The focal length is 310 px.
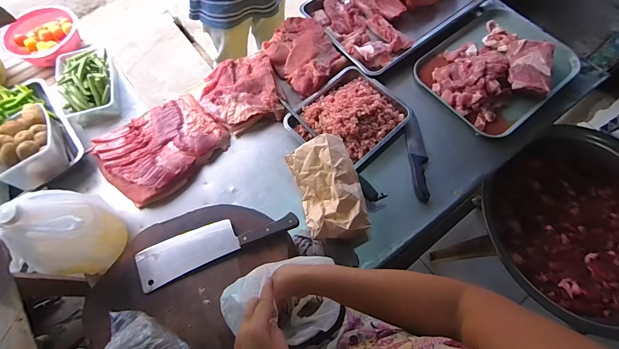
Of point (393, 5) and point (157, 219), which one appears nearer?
point (157, 219)

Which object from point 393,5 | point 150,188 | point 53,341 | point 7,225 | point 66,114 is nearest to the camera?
point 7,225

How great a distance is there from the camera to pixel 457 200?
828 millimetres

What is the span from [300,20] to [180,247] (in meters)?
0.772

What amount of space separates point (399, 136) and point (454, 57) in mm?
333

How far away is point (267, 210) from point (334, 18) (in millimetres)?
670

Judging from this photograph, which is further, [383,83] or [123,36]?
[123,36]

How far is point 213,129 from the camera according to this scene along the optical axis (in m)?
0.891

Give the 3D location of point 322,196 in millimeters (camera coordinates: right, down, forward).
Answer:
(33, 54, 778)

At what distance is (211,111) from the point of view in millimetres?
907

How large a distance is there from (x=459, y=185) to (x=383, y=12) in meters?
0.613

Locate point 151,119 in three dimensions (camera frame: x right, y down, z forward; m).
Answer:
(-0.454, -0.159, 0.900)

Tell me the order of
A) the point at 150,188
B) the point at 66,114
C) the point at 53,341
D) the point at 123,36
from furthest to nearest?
1. the point at 123,36
2. the point at 53,341
3. the point at 66,114
4. the point at 150,188

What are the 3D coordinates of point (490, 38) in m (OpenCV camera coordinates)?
(0.584, -0.439, 1.009)

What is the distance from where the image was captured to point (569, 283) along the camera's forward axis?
0.887 m

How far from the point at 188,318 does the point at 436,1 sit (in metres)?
1.217

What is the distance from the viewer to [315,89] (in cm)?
92.6

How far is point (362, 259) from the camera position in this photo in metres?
0.780

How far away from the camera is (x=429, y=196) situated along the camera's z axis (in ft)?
2.703

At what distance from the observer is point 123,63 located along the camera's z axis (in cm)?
202.5

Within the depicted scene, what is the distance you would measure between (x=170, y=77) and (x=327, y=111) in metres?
1.513

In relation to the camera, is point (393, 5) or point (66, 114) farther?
point (393, 5)

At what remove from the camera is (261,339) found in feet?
1.185
